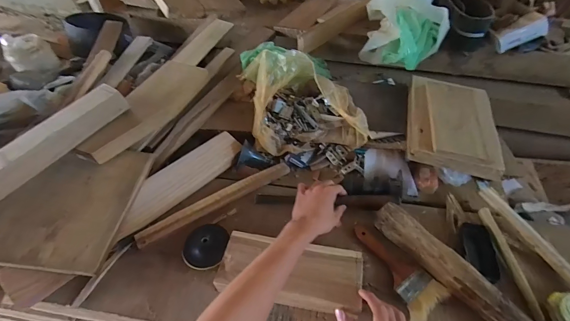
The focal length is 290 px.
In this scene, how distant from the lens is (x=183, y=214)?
1.987 ft

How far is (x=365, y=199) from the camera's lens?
63.1 cm

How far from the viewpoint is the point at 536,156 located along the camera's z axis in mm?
1044

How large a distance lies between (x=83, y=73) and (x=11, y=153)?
298 mm

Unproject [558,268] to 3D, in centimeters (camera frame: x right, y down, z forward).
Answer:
(49.2, 19.3, 51.4)

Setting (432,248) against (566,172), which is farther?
(566,172)

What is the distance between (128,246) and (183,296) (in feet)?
0.496

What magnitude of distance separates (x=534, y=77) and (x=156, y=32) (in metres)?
1.332

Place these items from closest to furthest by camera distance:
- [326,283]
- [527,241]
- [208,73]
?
[326,283], [527,241], [208,73]

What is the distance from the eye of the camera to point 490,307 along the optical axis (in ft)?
1.461

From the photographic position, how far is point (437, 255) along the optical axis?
49.7 centimetres

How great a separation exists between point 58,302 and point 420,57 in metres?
0.910

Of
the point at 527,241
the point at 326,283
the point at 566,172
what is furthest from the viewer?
the point at 566,172

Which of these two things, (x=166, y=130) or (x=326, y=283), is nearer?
(x=326, y=283)

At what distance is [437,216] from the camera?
0.607m

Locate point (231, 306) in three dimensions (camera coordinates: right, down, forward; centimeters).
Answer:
(-6.2, 17.1, 34.9)

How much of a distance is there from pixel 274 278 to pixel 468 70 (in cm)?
92.8

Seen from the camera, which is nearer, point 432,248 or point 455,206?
point 432,248

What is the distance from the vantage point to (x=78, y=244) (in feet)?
1.671

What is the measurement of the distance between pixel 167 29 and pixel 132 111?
626 mm

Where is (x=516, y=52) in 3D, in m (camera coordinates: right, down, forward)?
(0.696, -0.325, 0.845)

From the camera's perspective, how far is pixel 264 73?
2.355ft

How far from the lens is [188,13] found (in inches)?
38.07
